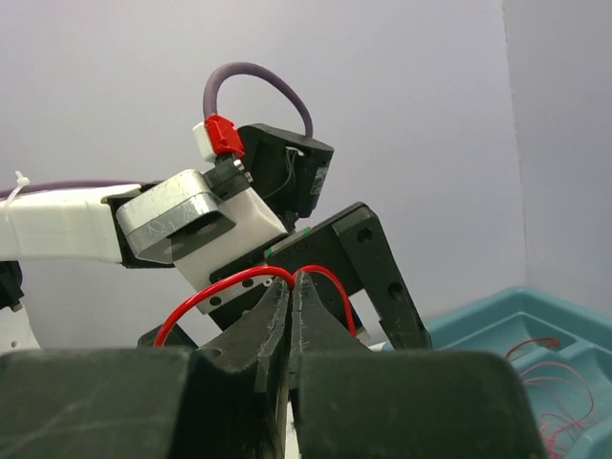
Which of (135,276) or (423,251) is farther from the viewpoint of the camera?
(423,251)

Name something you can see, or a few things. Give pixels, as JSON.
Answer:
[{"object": "thicker red wire", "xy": [256, 272]}]

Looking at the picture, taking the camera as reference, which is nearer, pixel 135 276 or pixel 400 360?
pixel 400 360

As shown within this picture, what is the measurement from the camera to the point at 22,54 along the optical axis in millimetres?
553

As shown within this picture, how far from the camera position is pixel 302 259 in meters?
0.20

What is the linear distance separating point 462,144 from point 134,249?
2.164 ft

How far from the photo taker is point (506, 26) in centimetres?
65.2

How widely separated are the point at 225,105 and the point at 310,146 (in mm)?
406

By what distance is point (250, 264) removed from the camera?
207mm

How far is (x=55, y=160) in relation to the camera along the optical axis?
1.942ft

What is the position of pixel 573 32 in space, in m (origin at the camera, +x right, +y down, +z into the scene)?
(0.380, -0.285, 0.535)

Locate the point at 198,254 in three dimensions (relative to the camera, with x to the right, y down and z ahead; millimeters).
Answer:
(-58, 12, 201)

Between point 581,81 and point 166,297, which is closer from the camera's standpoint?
point 581,81

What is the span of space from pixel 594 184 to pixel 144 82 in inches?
27.99

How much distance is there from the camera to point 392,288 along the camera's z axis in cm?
19.5

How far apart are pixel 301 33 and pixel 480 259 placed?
0.54m

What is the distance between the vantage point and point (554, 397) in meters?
0.50

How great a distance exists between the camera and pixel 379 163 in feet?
2.21
